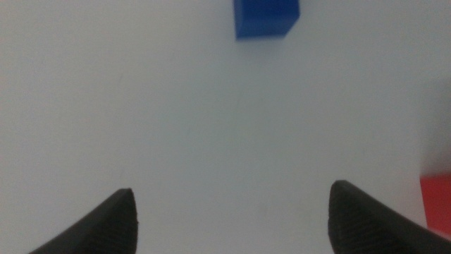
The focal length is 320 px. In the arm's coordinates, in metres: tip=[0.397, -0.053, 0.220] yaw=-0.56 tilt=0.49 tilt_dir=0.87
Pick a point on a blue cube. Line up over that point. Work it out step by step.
Blue cube: at (266, 17)
Where the gripper would land: (218, 177)
Offset right in the picture ~ 0.046 m
Offset up in the picture ~ 0.140 m
Picture right, in the arm's axes = (cos(yaw), sin(yaw)) = (cos(-0.56), sin(-0.56)) = (0.847, -0.531)
Picture up, in the arm's axes = (-sin(yaw), cos(yaw)) = (0.531, 0.847)
Move = offset right * picture right + offset up * picture up = 0.046 * (0.847, -0.531) + 0.140 * (0.531, 0.847) = (0.113, 0.094) m
New position = tip + move = (0.397, -0.053) + (0.113, 0.094) = (0.510, 0.041) m
Length of the move = sqrt(0.113**2 + 0.094**2) = 0.147 m
Lined up before the move (within 0.02 m)? 0.147 >= 0.02, so no
